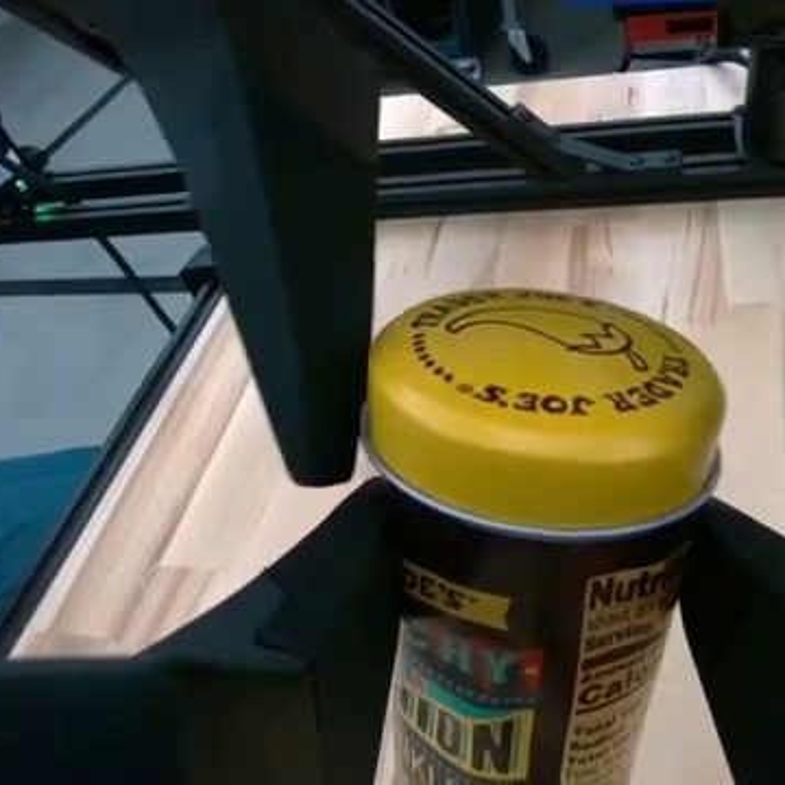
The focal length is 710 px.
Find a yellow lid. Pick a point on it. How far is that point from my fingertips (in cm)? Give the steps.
Where the fingertips would meet: at (545, 519), depth ≈ 10.9 cm
Yellow lid: at (548, 402), depth ≈ 8.0 cm
Ahead = object depth − fingertip depth = 8.0 − 10.9 = -2.9 cm
Right of the fingertips ≈ -0.2 cm
Down from the fingertips ≈ -1.8 cm
Straight-line distance = √(ahead² + right² + down²) = √((-2.9)² + (-0.2)² + (-1.8)²) = 3.4 cm
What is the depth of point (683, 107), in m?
0.517
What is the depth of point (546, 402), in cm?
8.0
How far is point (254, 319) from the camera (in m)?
0.087
